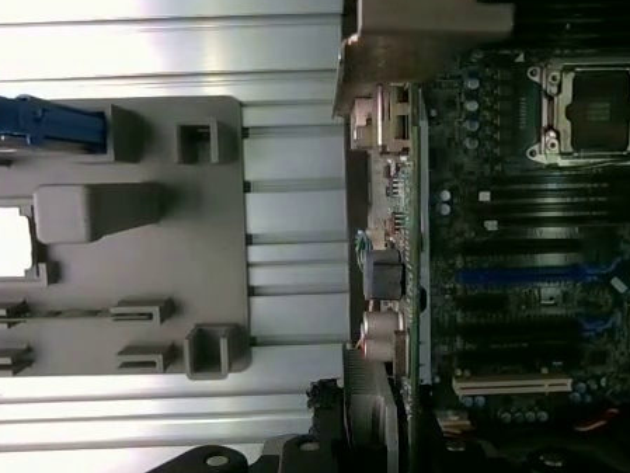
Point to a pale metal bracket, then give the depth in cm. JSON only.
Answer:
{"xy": [406, 16], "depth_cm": 8.7}

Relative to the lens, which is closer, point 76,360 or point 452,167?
point 452,167

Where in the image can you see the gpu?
[385,251]

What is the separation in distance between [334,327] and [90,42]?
276 millimetres

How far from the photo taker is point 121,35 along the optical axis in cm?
40.6

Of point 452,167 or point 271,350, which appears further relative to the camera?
point 271,350

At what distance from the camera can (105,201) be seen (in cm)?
29.6

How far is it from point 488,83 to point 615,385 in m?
0.246

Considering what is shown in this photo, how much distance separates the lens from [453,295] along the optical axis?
402mm

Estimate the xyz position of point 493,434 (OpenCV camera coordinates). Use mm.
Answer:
(132, 146, 398)

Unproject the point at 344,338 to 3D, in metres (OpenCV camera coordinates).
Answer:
(0.023, 0.079, 0.424)

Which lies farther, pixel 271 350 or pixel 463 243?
pixel 271 350

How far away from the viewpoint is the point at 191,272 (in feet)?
1.373

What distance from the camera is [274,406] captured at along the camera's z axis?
43.3 centimetres

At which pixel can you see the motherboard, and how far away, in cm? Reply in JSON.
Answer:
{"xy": [595, 251], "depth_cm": 39.3}

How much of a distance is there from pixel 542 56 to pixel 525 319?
18.8 centimetres

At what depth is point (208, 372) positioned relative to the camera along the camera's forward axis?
1.287 ft

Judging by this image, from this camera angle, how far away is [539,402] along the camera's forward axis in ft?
1.333

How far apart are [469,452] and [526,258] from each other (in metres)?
0.314

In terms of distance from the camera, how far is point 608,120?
381 mm
